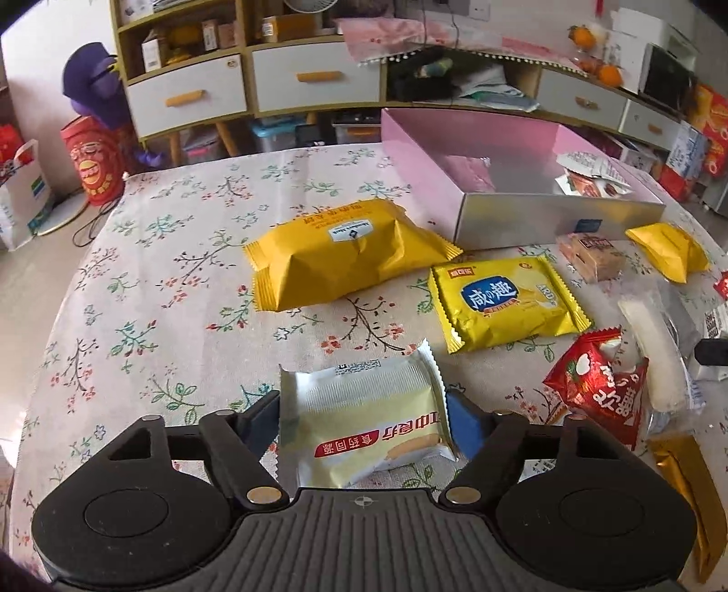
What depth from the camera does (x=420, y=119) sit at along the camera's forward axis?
12.66 inches

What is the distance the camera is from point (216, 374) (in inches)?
6.67

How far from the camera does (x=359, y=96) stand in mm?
848

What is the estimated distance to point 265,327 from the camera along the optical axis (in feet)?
0.622

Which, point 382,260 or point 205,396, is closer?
point 205,396

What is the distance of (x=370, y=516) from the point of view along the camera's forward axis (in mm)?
55

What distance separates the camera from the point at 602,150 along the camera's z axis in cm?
114.9

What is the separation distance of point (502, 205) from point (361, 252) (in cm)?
9.9

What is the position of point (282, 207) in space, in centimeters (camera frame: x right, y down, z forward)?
(-6.8, -8.8, 26.5)

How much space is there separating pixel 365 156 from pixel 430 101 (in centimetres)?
75.7

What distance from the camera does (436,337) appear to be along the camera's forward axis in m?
0.185

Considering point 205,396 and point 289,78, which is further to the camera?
point 289,78

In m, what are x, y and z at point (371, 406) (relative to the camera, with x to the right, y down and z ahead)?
(0.003, 0.038, 0.137)

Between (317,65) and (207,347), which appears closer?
(207,347)

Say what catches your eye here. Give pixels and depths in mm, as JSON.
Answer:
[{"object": "big yellow pack", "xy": [345, 254], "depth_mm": 181}, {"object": "cream biscuit packet", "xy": [359, 401], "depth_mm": 138}, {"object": "floral tablecloth", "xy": [159, 273], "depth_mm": 222}, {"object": "small yellow packet", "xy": [505, 300], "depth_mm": 174}, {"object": "red packet", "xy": [600, 391], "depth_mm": 128}]

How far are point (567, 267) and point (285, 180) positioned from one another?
254mm

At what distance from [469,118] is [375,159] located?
0.413 ft

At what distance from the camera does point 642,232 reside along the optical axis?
218mm
